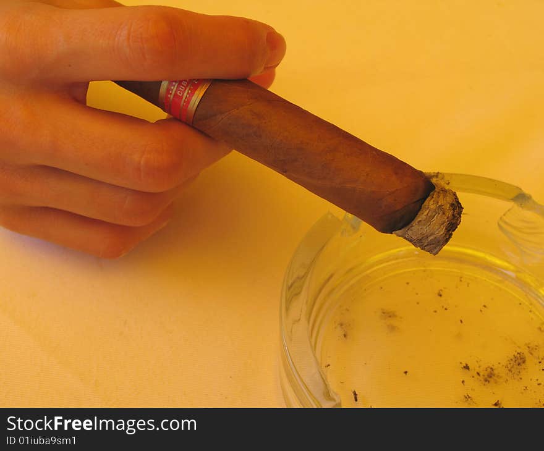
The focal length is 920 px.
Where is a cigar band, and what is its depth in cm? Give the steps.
Position in the image: (182, 97)
Endpoints: (163, 108), (211, 81)
Size in pixels = sqrt((211 - 163)**2 + (108 - 81)**2) = 55 px
Actual size ~ 1.6 cm
Distance = focal length * actual size / size in pixels = 920 * 1.6 / 55 = 26.8 cm
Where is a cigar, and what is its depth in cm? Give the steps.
Position in the image: (313, 156)
Endpoints: (115, 82), (457, 225)
Size in pixels = sqrt((457 - 115)**2 + (225 - 82)**2) = 371 px
Actual size ~ 10.5 cm
Distance = focal length * actual size / size in pixels = 920 * 10.5 / 371 = 26.0 cm
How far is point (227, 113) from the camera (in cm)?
25.6
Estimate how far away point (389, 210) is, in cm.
25.9
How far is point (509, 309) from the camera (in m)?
0.309
